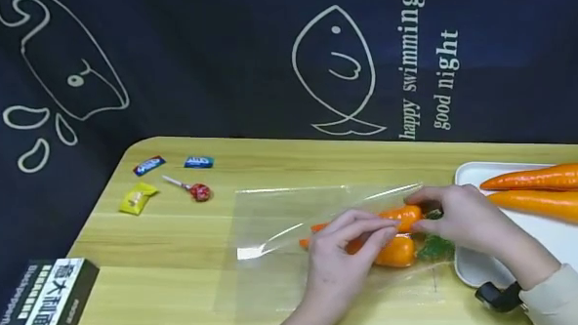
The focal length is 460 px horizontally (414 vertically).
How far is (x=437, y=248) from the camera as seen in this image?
0.543m

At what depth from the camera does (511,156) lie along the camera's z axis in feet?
2.042

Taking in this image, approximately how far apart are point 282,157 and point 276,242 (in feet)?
0.540

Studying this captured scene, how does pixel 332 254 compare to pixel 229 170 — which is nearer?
pixel 332 254

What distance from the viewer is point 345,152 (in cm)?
70.0

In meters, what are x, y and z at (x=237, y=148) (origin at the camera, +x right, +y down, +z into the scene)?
(-0.076, -0.022, 0.757)

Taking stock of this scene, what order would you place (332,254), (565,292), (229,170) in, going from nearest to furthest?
(565,292) → (332,254) → (229,170)

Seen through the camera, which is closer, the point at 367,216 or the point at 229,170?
the point at 367,216

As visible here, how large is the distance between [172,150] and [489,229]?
514 mm

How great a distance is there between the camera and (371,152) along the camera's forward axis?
2.259ft

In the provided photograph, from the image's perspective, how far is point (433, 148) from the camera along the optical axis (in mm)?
670

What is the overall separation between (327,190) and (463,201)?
0.651ft

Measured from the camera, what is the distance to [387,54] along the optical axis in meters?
0.575

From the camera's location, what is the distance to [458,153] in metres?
0.654

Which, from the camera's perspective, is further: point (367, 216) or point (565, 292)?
point (367, 216)

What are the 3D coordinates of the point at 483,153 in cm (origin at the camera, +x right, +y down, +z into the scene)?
(28.3, -1.7, 64.0)

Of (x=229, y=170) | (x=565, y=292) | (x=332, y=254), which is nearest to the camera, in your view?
(x=565, y=292)

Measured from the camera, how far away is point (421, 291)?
1.723 ft

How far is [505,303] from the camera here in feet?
1.443

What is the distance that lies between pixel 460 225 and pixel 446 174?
0.175 m

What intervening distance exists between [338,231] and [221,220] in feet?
0.741

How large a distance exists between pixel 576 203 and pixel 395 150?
0.888 ft

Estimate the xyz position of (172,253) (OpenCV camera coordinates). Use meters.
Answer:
(-0.149, 0.134, 0.644)
